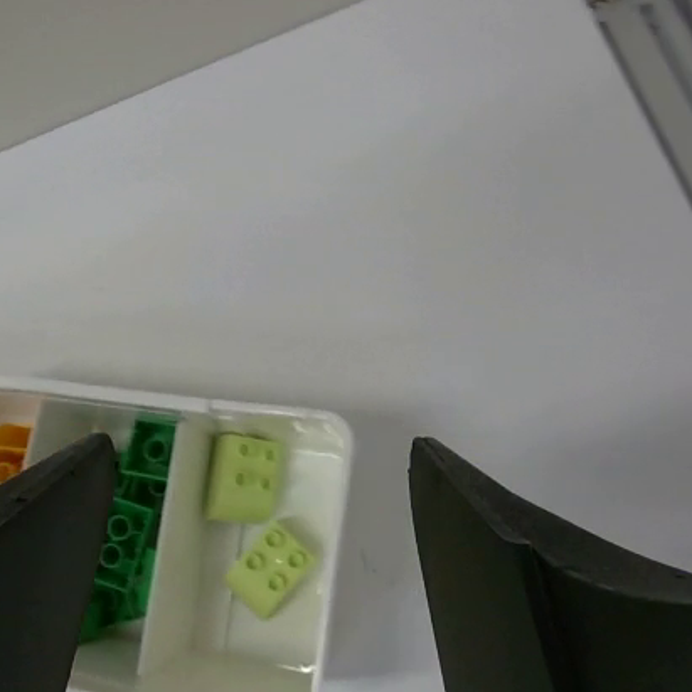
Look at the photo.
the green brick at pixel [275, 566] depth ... 35.6 cm
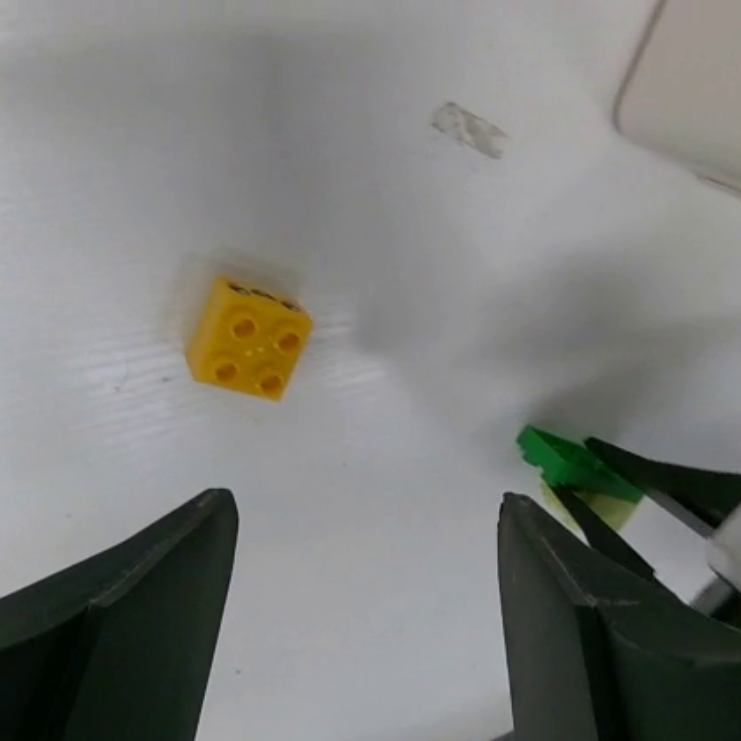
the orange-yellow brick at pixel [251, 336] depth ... 22.5 cm
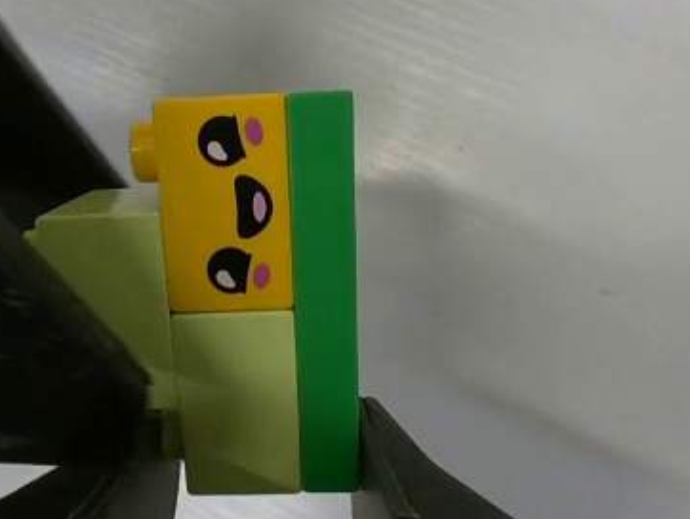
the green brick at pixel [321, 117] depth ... 10.6 cm
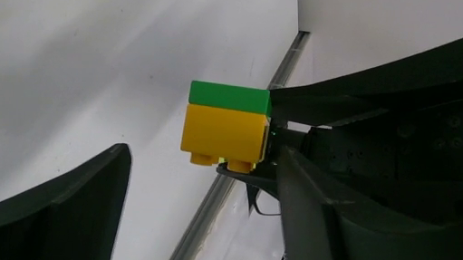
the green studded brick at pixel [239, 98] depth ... 14.2 cm
